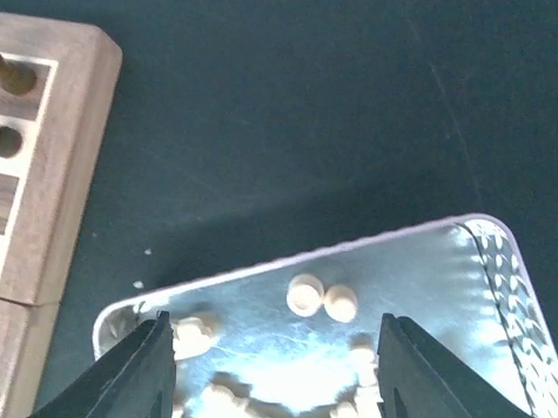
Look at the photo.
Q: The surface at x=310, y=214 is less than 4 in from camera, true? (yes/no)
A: No.
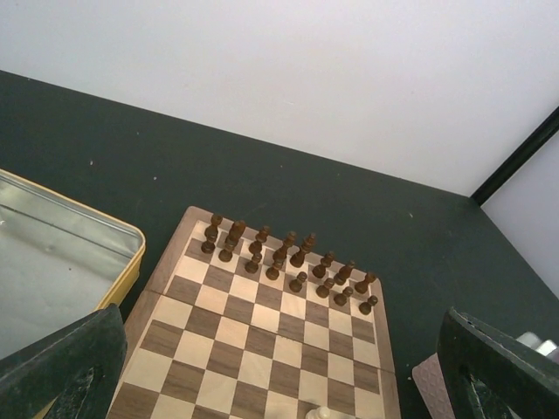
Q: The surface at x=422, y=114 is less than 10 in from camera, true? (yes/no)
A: No.
